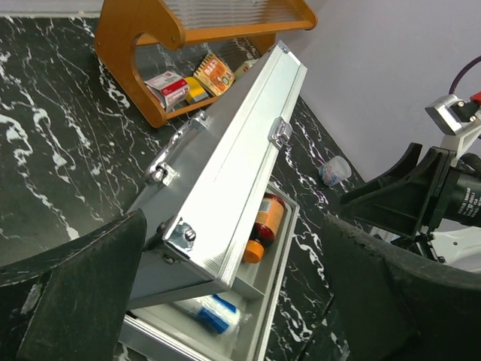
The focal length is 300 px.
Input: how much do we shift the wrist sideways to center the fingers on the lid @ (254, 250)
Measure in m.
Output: Estimate: 0.025 metres to the right.
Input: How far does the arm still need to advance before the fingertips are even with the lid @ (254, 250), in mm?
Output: Close to 91 millimetres.
